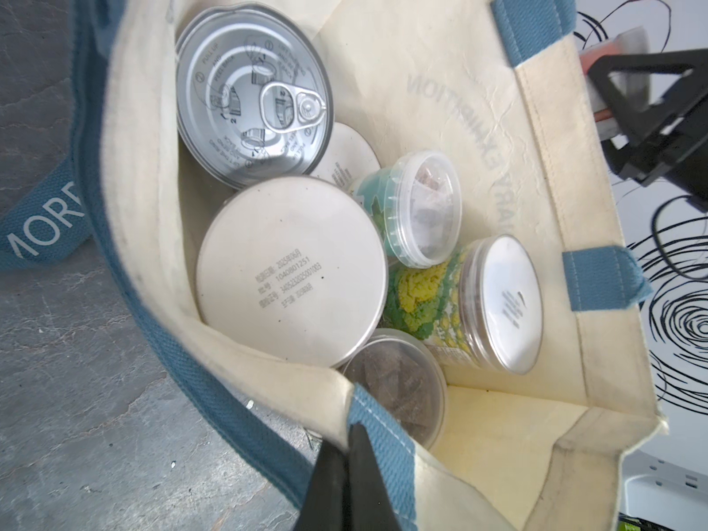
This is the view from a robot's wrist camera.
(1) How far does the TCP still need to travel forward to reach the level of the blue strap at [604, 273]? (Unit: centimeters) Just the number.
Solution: 10
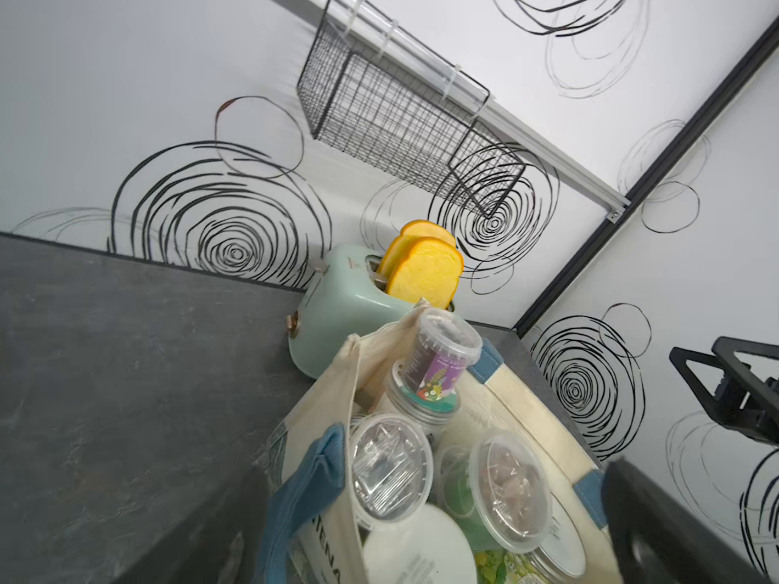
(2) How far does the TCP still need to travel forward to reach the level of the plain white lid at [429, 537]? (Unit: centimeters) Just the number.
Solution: 9
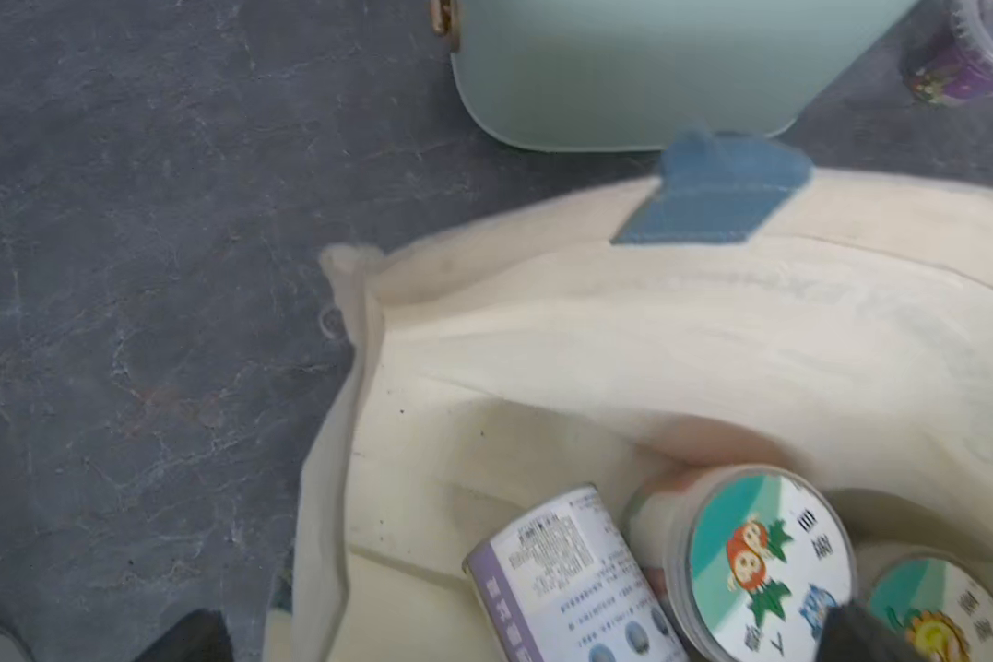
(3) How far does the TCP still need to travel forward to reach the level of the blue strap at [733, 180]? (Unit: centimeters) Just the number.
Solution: 7
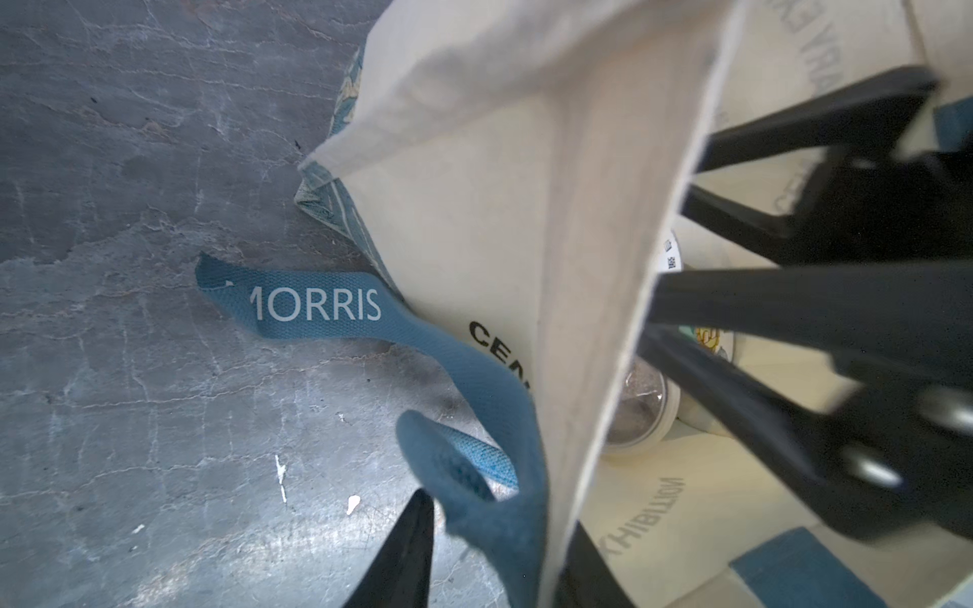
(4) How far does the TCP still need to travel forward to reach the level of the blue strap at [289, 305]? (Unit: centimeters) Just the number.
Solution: 11
